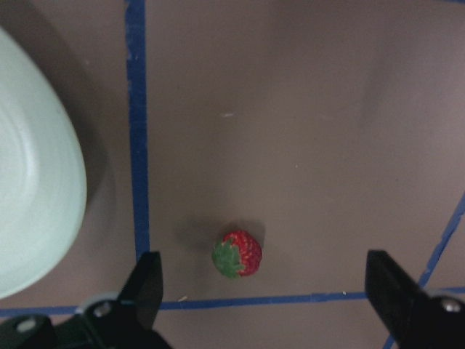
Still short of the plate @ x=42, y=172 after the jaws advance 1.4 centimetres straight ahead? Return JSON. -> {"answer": true}
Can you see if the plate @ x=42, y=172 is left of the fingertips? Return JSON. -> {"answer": true}
